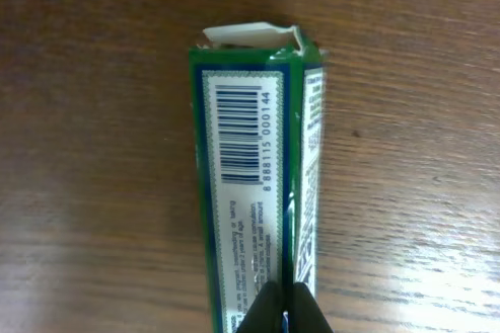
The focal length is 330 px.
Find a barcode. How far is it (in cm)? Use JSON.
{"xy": [237, 97], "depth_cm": 7.5}
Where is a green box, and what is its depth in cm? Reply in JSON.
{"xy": [256, 69], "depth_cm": 7.3}
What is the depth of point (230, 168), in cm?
8.0
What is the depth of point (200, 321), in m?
0.14
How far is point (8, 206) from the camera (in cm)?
11.9
